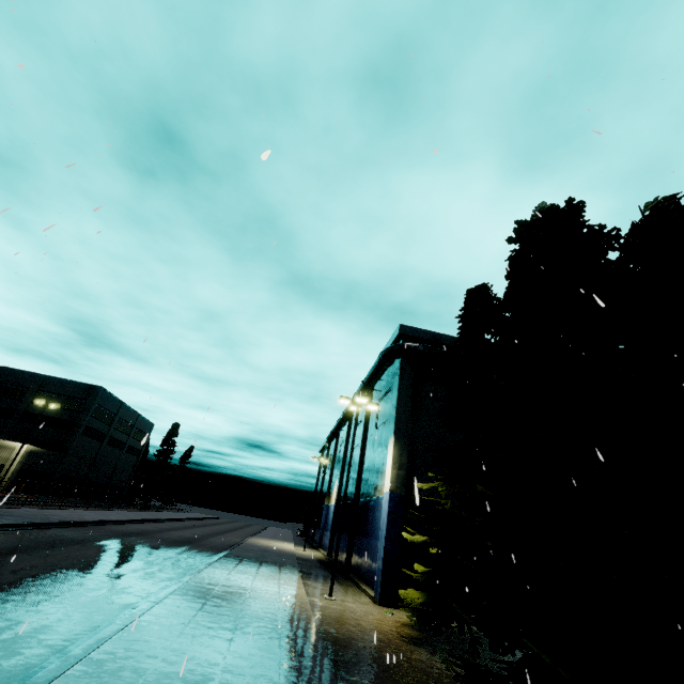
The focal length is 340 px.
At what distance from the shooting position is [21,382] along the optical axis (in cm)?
4972

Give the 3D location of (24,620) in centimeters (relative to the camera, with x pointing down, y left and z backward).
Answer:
(673, 768, -827)

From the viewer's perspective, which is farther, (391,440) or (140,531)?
(140,531)

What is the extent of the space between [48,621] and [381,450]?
19.3m

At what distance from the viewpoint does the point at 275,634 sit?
9.66 metres

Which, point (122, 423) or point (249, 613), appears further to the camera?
point (122, 423)

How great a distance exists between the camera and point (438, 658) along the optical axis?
420 inches

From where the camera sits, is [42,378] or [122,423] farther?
[122,423]

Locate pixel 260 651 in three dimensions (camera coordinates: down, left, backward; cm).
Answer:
(751, 198, -830)

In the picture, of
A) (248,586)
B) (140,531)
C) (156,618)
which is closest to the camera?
(156,618)

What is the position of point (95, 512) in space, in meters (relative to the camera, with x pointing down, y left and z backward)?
(17.59, 25.41, -35.28)

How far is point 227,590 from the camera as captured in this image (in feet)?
44.5

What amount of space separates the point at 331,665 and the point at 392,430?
13.2 metres

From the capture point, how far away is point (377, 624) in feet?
43.7

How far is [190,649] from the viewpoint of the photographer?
7703 millimetres

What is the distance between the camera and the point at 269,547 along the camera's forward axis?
32688 mm

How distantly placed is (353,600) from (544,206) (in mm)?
20462

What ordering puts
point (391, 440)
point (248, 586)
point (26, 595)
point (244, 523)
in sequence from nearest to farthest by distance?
1. point (26, 595)
2. point (248, 586)
3. point (391, 440)
4. point (244, 523)

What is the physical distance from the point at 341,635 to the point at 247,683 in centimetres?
570

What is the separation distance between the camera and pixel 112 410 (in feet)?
183

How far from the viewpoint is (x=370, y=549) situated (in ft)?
72.0

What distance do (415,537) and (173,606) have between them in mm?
9812

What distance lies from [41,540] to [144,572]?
7517mm
